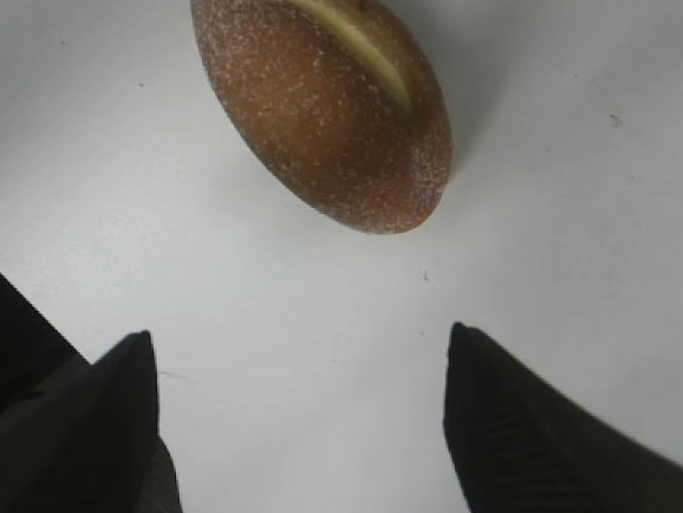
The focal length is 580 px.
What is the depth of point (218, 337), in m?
0.265
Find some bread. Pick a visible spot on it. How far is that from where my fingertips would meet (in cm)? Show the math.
Where the fingertips would meet: pixel (302, 370), depth ≈ 12.1 cm
Bread: pixel (322, 78), depth ≈ 17.3 cm
Ahead = object depth − fingertip depth = 17.3 − 12.1 = 5.2 cm
Right of the fingertips ≈ 0.5 cm
Down from the fingertips ≈ -7.6 cm
Distance = √(ahead² + right² + down²) = √(5.2² + 0.5² + (-7.6)²) = 9.2 cm
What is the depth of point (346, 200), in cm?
19.2
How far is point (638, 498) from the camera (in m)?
0.064
